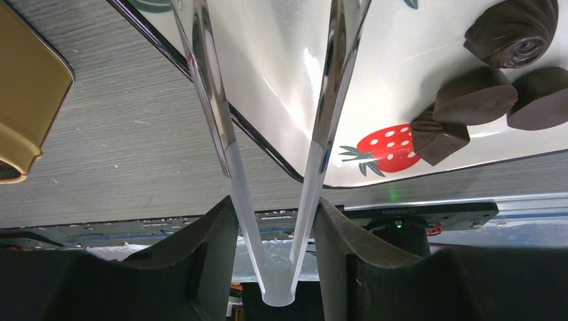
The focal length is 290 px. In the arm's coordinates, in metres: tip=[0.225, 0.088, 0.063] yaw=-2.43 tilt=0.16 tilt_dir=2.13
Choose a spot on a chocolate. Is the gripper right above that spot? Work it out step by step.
Chocolate: at (539, 112)
Where the gripper would land: (276, 132)
Error right in the picture: about 0.127 m
Error up in the picture: about 0.032 m
Picture right, in the arm's axes = (cos(yaw), sin(yaw)) = (cos(-2.43), sin(-2.43)) = (-0.757, -0.653)
Picture up, in the arm's axes = (-sin(yaw), cos(yaw)) = (0.653, -0.757)
Move = error right * picture right + error up * picture up = 0.127 * (-0.757, -0.653) + 0.032 * (0.653, -0.757) = (-0.075, -0.107) m
Goal = tip + move = (0.225, 0.088) + (-0.075, -0.107) = (0.150, -0.019) m
Distance to move = sqrt((-0.075)^2 + (-0.107)^2) = 0.131 m
Lined up (within 0.02 m)? 0.131 >= 0.02, so no
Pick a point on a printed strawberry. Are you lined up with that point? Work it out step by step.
Printed strawberry: at (383, 152)
Where the gripper would land: (276, 132)
Error right in the picture: about 0.076 m
Error up in the picture: about -0.035 m
Picture right, in the arm's axes = (cos(yaw), sin(yaw)) = (cos(-2.43), sin(-2.43)) = (-0.757, -0.653)
Picture up, in the arm's axes = (-sin(yaw), cos(yaw)) = (0.653, -0.757)
Move = error right * picture right + error up * picture up = 0.076 * (-0.757, -0.653) + (-0.035) * (0.653, -0.757) = (-0.080, -0.023) m
Goal = tip + move = (0.225, 0.088) + (-0.080, -0.023) = (0.145, 0.065) m
Distance to move = sqrt((-0.080)^2 + (-0.023)^2) = 0.083 m
Lined up (within 0.02 m)? 0.083 >= 0.02, so no
